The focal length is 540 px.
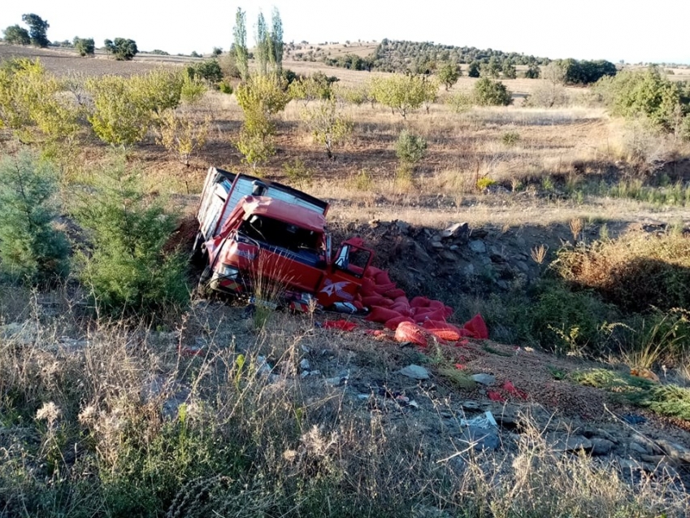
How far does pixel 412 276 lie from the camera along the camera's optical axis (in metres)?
11.6

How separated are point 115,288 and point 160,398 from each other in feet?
9.54

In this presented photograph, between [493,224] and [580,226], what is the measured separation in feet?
7.46

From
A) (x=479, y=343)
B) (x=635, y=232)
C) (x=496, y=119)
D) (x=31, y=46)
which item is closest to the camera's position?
(x=479, y=343)

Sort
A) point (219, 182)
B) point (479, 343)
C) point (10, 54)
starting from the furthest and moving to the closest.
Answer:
point (10, 54), point (219, 182), point (479, 343)

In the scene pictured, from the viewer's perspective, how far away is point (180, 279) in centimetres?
650

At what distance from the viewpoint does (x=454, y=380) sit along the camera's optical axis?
5.45m

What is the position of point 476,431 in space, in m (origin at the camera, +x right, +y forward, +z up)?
(1.04, 4.24, -1.36)

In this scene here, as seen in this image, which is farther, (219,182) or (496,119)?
(496,119)

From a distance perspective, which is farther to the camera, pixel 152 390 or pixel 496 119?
pixel 496 119

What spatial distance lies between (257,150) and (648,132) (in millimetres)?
16812

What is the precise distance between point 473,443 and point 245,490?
131cm

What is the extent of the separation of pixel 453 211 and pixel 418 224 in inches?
97.5

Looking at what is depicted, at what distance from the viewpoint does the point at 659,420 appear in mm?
5143

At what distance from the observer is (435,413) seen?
4.61 m

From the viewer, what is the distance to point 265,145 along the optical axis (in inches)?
789

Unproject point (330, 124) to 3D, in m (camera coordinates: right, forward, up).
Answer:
(-0.61, 22.36, 5.61)

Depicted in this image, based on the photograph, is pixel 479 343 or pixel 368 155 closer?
pixel 479 343

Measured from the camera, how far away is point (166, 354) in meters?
4.89

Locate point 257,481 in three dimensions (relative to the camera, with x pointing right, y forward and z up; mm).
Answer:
(-480, 2924, -1217)

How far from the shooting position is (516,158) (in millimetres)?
21614

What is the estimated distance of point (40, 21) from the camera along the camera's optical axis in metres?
60.8

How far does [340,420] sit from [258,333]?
9.17 ft
